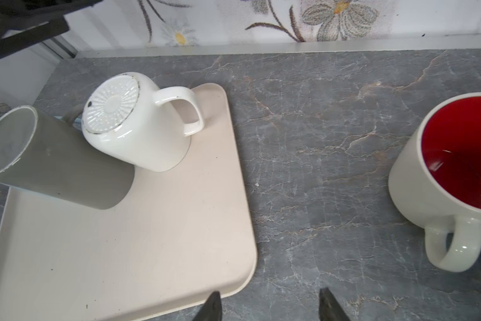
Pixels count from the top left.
If the image were rotated 180 degrees, which side of the grey mug would the handle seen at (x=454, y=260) be on, right or left?
A. right
B. left
B

Approaching the grey mug to sweep it apart from the handle: come at it from the left or right, in camera terms?
A. right
B. left
A

Cropping slivers off the image's lower edge, which object is lost sooner, the grey mug or the handle?
A. the grey mug
B. the handle
B

